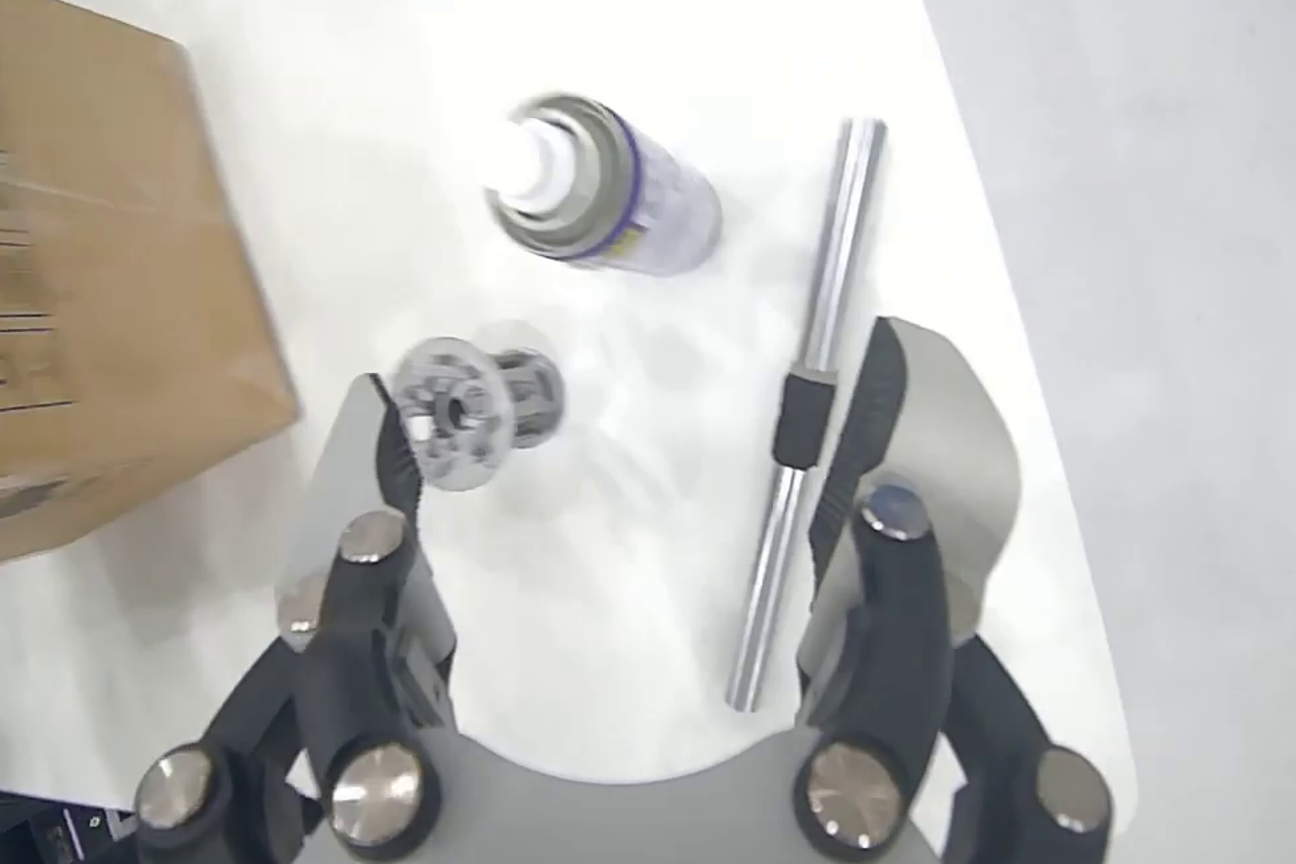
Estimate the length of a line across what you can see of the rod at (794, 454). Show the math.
True size ≈ 23.2 cm
Edge pixels: (738, 711), (869, 119)
Size in the image = √((869 − 738)² + (711 − 119)²) = 606 px
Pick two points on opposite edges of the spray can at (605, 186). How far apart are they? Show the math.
True size ≈ 4.1 cm
Edge pixels: (584, 266), (623, 120)
Size in the image = √((623 − 584)² + (266 − 120)²) = 151 px
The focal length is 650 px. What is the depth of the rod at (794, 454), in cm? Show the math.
Distance = focal length × true size ÷ size in the image = 650 × 23.2 ÷ 606 = 24.9 cm
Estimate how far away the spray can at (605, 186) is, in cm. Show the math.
Distance = focal length × true size ÷ size in the image = 650 × 4.1 ÷ 151 = 17.6 cm
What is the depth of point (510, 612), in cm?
31.1
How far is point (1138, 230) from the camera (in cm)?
70.2
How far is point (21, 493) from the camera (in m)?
0.24
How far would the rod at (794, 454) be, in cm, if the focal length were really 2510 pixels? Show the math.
Distance = focal length × true size ÷ size in the image = 2510 × 23.2 ÷ 606 = 96.1 cm
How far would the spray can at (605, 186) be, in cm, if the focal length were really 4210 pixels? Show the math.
Distance = focal length × true size ÷ size in the image = 4210 × 4.1 ÷ 151 = 114.3 cm
